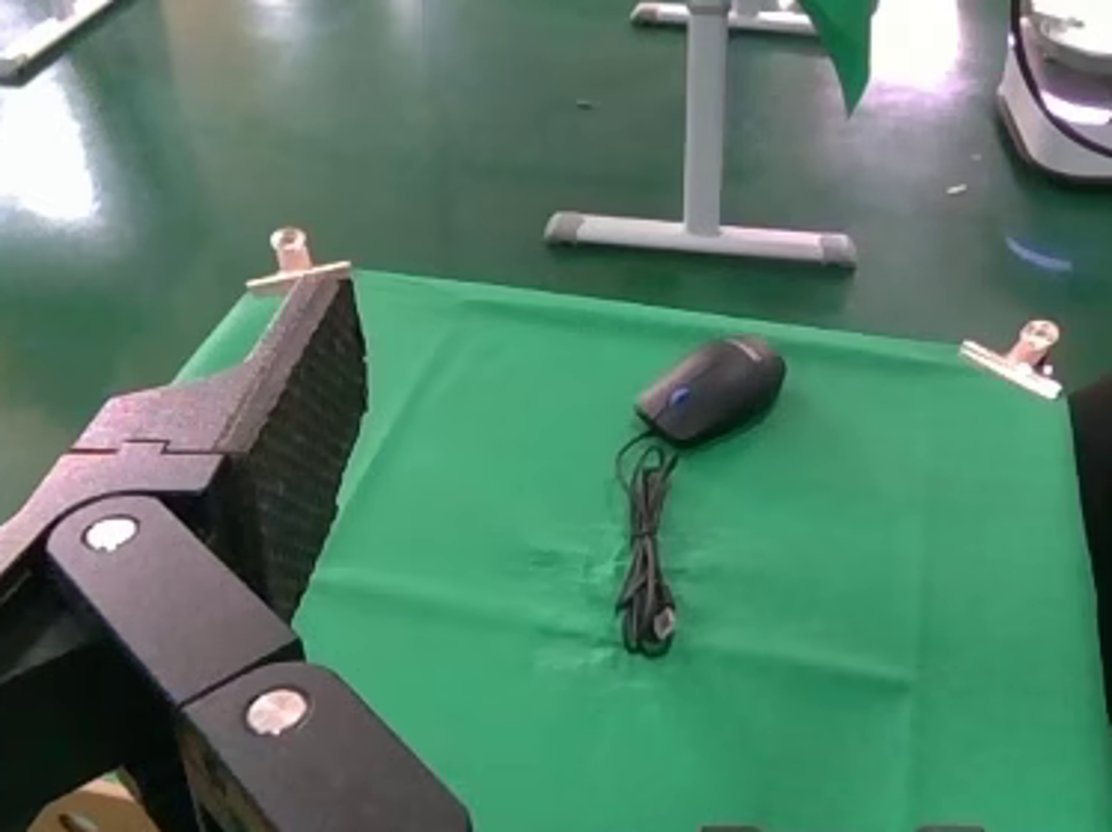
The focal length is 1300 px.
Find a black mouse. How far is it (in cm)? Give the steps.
Location: (718, 387)
Edges: (663, 435), (768, 347)
Apparent span = √((768 - 663)² + (435 - 347)²) = 137 px
True span ≈ 9.3 cm
Depth = focal length × true span / apparent span = 1300 × 9.3 / 137 = 88.2 cm
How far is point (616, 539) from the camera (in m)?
0.755
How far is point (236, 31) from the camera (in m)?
2.968
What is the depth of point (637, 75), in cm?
286.2
